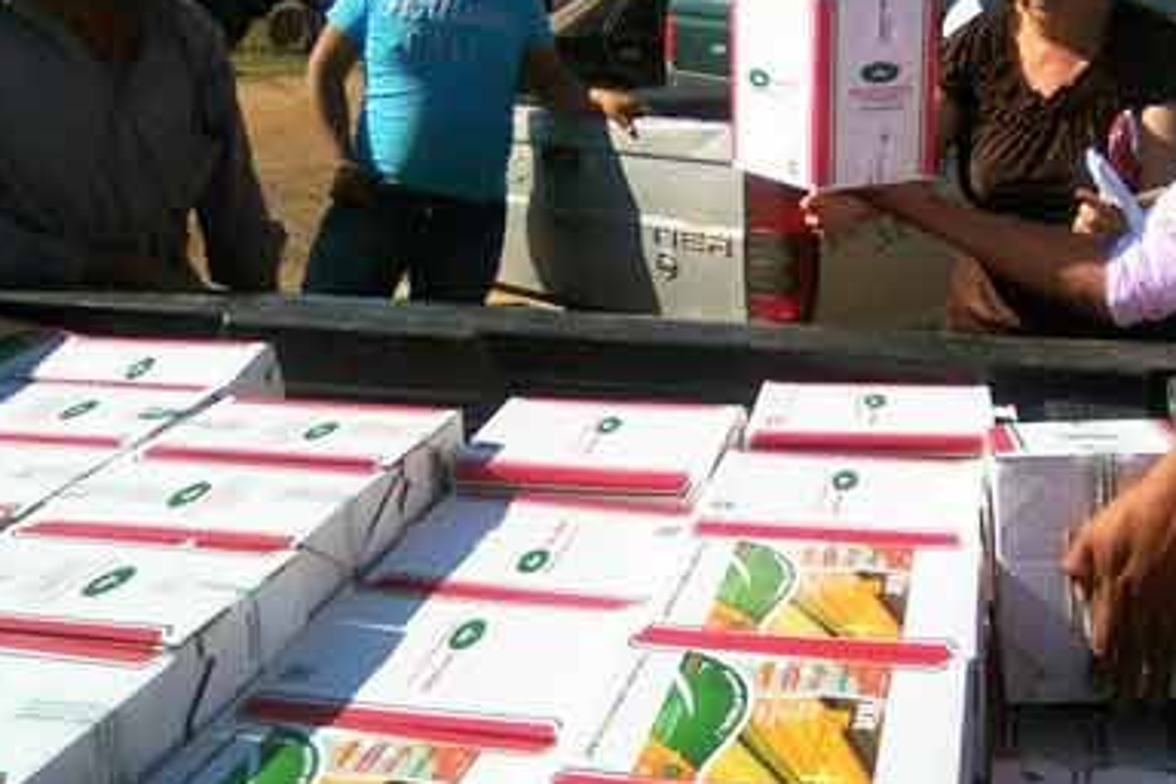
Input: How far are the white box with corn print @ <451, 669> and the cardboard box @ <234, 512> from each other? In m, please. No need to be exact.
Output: about 0.3m
